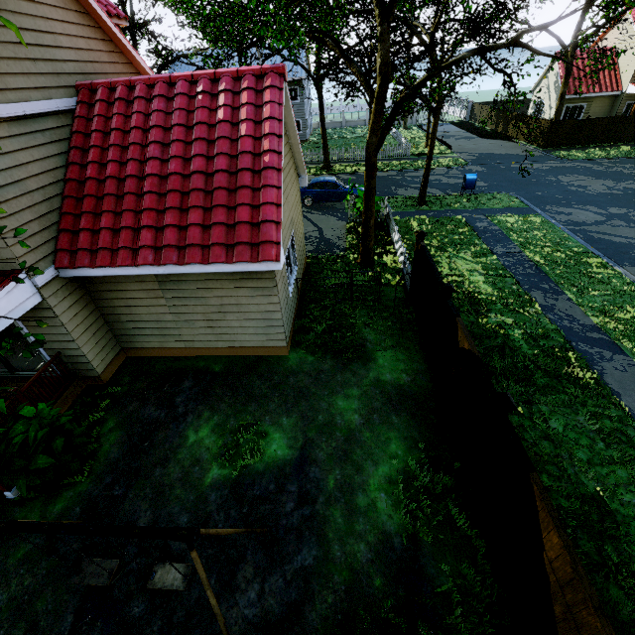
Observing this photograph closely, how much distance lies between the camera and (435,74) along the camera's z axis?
9.11m

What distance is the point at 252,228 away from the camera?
7.00 m

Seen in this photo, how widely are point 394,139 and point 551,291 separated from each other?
1249 inches

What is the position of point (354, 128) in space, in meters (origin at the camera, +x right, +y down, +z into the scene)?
(5.27, -26.77, 44.97)

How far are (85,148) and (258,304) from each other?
18.3 feet

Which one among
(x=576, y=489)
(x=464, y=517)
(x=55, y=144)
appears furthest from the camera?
(x=55, y=144)

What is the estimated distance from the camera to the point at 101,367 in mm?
8688

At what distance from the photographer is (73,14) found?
26.1 feet

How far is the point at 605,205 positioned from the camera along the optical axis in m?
17.1

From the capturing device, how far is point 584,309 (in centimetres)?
1021

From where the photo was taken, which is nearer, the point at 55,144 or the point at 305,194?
the point at 55,144

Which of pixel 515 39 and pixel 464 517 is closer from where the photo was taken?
pixel 464 517

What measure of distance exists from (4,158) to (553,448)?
41.1 feet

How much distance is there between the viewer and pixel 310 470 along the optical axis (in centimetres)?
643

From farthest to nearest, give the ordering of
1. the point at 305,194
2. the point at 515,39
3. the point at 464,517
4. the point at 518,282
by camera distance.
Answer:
the point at 305,194 > the point at 518,282 > the point at 515,39 > the point at 464,517

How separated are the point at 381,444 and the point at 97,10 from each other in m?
13.1

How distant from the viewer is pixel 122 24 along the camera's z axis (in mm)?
10195

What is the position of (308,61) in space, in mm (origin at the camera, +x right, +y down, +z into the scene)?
(-1163, -31656, 39188)

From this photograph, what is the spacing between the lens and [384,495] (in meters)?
5.93

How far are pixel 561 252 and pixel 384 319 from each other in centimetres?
910

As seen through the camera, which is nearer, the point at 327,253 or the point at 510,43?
the point at 510,43

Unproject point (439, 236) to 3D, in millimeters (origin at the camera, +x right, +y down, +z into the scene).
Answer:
(5796, -3856, 15141)

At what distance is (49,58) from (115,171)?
2.87 meters
